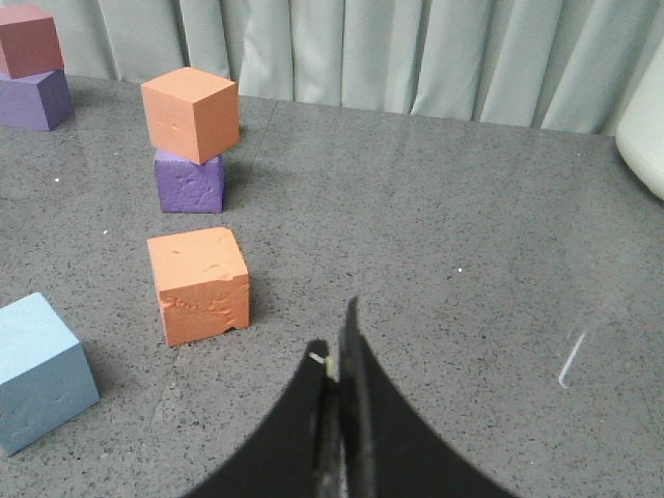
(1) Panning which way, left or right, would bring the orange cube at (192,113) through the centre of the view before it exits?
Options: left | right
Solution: left
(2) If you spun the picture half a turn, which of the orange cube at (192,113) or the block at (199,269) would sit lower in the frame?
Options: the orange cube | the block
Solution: the orange cube
